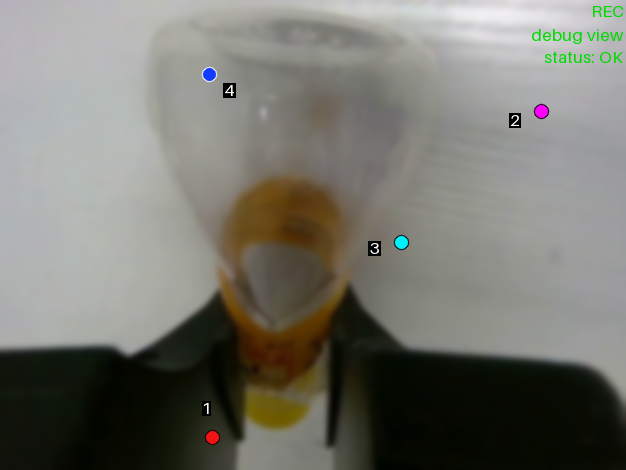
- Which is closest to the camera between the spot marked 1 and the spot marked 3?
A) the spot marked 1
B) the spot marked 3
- A
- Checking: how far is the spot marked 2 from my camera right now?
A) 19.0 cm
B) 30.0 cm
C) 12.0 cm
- C
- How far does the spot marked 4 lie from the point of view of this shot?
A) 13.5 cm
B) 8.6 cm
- A
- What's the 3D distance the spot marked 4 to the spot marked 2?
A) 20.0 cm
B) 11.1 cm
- B
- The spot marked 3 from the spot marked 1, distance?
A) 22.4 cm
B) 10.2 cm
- B
